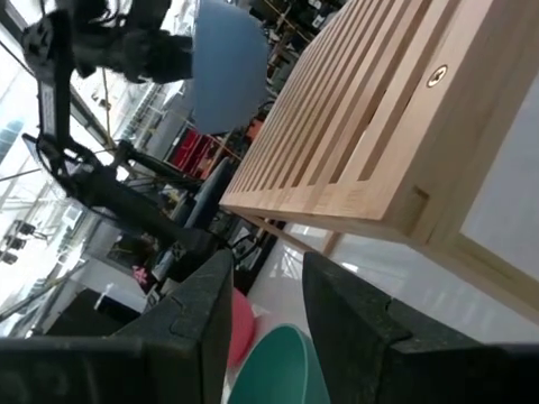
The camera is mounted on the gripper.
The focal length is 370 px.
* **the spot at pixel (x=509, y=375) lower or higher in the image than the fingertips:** Lower.
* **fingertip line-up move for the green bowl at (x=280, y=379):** 3.6cm to the right, 24.7cm down.
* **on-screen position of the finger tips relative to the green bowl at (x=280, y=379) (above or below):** Above.
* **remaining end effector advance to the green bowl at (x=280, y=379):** 19.4cm.
